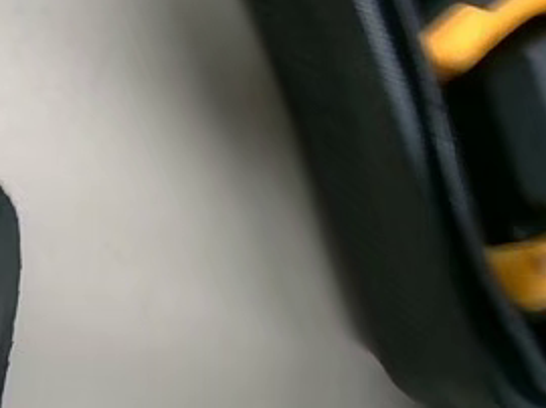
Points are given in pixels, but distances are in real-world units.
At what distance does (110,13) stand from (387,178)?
0.04m

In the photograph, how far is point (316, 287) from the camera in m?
0.12

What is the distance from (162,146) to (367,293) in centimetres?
3.8

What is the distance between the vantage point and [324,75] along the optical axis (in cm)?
10.7

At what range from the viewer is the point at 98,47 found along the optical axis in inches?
4.09

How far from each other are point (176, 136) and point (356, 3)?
30 mm

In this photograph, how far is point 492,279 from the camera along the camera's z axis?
0.10 m

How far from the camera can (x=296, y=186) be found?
11.8 cm

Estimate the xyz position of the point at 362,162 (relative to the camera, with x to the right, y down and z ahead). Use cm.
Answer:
(1.2, -0.6, 10.8)

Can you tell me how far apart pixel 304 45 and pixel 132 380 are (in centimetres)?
5.0

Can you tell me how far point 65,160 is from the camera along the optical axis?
0.334 feet

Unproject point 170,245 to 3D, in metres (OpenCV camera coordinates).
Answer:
(-0.014, 0.006, 0.108)

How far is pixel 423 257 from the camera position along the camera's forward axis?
0.350 feet

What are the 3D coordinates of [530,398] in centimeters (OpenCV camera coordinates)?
(3.5, 2.6, 10.9)

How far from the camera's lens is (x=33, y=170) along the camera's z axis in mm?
100

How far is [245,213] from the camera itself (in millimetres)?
114

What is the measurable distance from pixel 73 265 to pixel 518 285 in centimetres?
6.0
